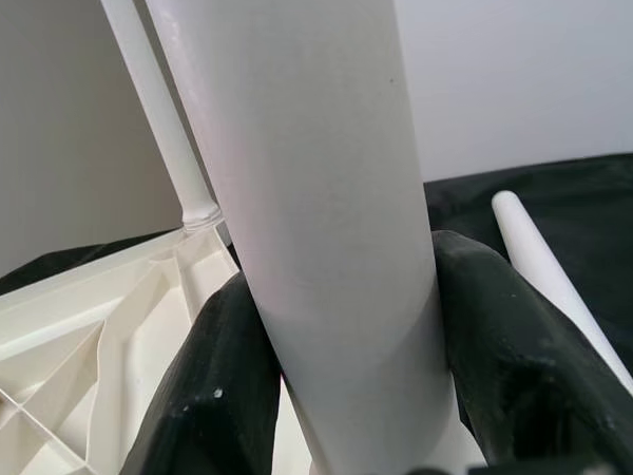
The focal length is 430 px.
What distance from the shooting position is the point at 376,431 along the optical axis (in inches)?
3.10

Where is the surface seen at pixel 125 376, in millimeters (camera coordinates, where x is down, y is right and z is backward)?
(124, -172, -383)

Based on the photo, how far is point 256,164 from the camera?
63mm

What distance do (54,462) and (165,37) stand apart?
14.78 inches

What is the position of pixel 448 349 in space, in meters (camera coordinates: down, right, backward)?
(0.020, 0.024, -0.077)

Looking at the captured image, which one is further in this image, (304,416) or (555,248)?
(555,248)

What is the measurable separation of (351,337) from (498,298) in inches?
0.92

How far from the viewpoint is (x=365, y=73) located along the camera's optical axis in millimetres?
61

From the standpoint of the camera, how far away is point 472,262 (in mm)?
72

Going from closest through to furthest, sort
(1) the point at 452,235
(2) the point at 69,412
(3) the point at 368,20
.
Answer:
(3) the point at 368,20, (1) the point at 452,235, (2) the point at 69,412

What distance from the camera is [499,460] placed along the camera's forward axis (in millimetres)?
64

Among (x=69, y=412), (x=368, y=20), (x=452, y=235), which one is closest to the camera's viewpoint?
(x=368, y=20)

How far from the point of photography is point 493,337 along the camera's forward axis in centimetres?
6.0

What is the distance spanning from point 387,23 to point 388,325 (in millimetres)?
46

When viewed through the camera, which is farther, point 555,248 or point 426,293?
point 555,248

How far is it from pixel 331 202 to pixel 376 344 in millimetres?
26

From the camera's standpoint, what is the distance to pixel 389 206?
65 millimetres

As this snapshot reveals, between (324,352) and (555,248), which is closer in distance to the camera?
(324,352)

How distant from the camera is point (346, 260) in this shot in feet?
0.213

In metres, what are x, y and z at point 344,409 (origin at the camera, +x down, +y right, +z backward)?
(0.031, 0.005, -0.078)

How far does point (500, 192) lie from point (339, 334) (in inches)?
20.45

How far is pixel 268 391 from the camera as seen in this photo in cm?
7.5
